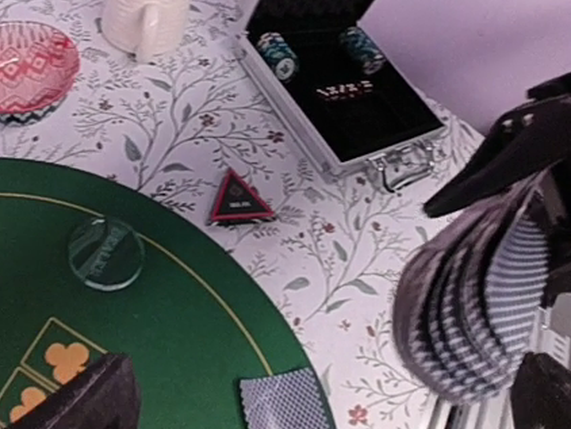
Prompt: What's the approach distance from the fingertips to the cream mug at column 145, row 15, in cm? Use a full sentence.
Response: Moving straight along its axis, the tool tip reaches the level of the cream mug at column 145, row 15 after 37.4 cm.

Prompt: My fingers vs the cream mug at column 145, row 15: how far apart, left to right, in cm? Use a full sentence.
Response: Seen from the wrist camera, the cream mug at column 145, row 15 is offset from the fingertips by 17.8 cm left.

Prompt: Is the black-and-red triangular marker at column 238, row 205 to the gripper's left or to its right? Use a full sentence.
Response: The black-and-red triangular marker at column 238, row 205 lies to the gripper's left.

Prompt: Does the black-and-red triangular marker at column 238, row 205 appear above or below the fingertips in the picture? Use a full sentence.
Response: The black-and-red triangular marker at column 238, row 205 appears above the fingertips in the picture.

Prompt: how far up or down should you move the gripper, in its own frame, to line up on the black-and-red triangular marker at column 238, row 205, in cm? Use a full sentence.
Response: In gripper coordinates, the vertical correction needed to align with the black-and-red triangular marker at column 238, row 205 is 13.1 cm down.

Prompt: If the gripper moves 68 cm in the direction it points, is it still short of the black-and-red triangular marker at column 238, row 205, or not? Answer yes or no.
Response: No

